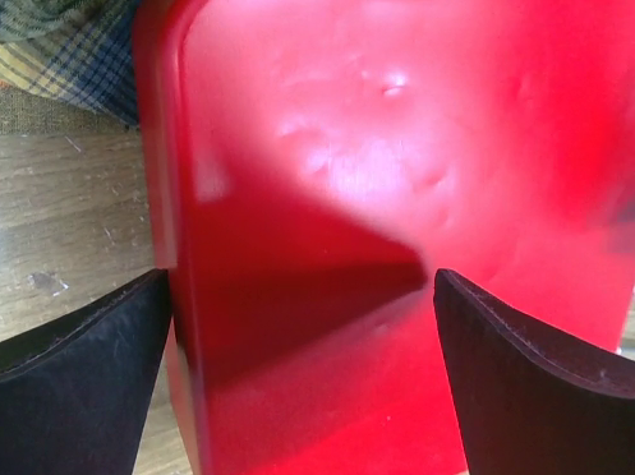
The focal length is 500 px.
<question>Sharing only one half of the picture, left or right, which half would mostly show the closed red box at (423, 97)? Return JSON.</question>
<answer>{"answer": "right"}</answer>
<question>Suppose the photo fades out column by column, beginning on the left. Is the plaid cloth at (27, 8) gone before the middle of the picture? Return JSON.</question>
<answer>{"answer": "yes"}</answer>
